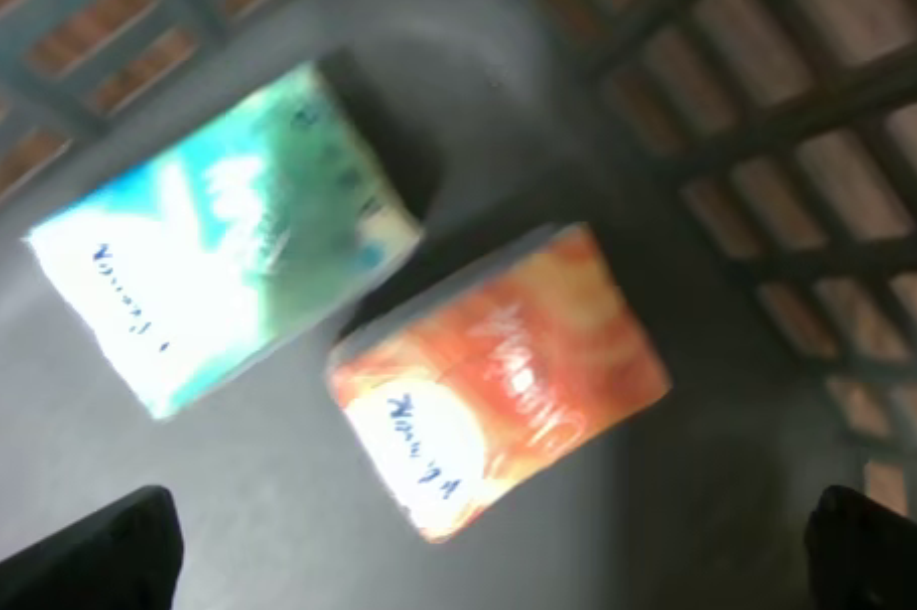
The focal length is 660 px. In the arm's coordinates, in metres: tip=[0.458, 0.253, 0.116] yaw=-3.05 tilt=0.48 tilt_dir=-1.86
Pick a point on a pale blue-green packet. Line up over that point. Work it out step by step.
Pale blue-green packet: pixel (208, 254)
Where the gripper would land: (434, 431)
Gap right in the picture ≈ -0.050 m
Gap up in the picture ≈ 0.042 m
Picture right, in the arm's axes = (cos(yaw), sin(yaw)) = (cos(-3.05), sin(-3.05)) = (-0.996, -0.091)
Picture up, in the arm's axes = (-sin(yaw), cos(yaw)) = (0.091, -0.996)
Move = gap right * picture right + gap up * picture up = -0.050 * (-0.996, -0.091) + 0.042 * (0.091, -0.996) = (0.054, -0.037) m
New position = tip + move = (0.458, 0.253) + (0.054, -0.037) = (0.512, 0.216) m
Distance to move = sqrt(0.054^2 + (-0.037)^2) = 0.065 m
Lined up already (within 0.02 m)? 0.065 >= 0.02, so no
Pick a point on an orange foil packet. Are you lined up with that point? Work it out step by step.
Orange foil packet: pixel (508, 365)
Where the gripper would land: (434, 431)
Gap right in the picture ≈ 0.018 m
Gap up in the picture ≈ 0.016 m
Picture right, in the arm's axes = (cos(yaw), sin(yaw)) = (cos(-3.05), sin(-3.05)) = (-0.996, -0.091)
Picture up, in the arm's axes = (-sin(yaw), cos(yaw)) = (0.091, -0.996)
Move = gap right * picture right + gap up * picture up = 0.018 * (-0.996, -0.091) + 0.016 * (0.091, -0.996) = (-0.016, -0.018) m
New position = tip + move = (0.458, 0.253) + (-0.016, -0.018) = (0.442, 0.235) m
Distance to move = sqrt((-0.016)^2 + (-0.018)^2) = 0.024 m
Lined up (within 0.02 m)? 0.024 >= 0.02, so no
